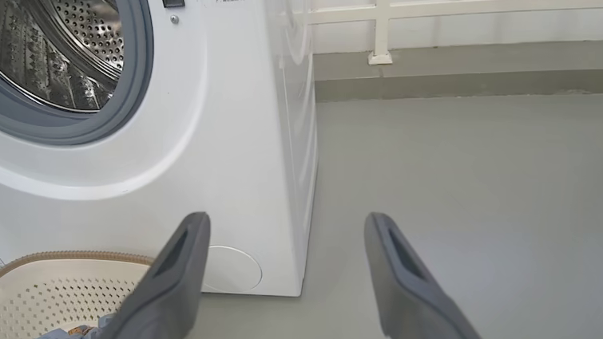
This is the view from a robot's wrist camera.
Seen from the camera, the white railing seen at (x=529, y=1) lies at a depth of 1.033 meters.
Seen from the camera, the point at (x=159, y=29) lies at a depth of 0.375 meters.
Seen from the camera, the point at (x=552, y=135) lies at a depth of 0.909 meters.
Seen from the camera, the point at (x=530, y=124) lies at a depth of 0.954 meters.
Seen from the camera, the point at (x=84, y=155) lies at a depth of 0.478 meters.
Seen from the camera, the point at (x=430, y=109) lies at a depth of 1.055 meters.
